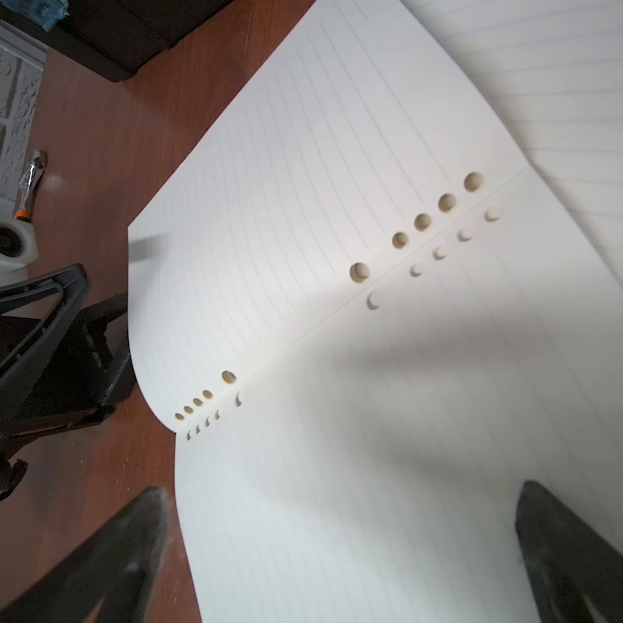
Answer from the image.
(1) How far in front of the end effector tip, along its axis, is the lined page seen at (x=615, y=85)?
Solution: 5.0 cm
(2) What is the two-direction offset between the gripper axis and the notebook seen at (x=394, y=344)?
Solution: right by 1.6 cm, up by 2.3 cm
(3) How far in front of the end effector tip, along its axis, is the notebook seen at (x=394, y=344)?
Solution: 4.0 cm
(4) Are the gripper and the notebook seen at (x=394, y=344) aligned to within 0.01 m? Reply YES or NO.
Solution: NO
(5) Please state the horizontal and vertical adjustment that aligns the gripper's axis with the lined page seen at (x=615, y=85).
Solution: right by 7.4 cm, up by 9.6 cm
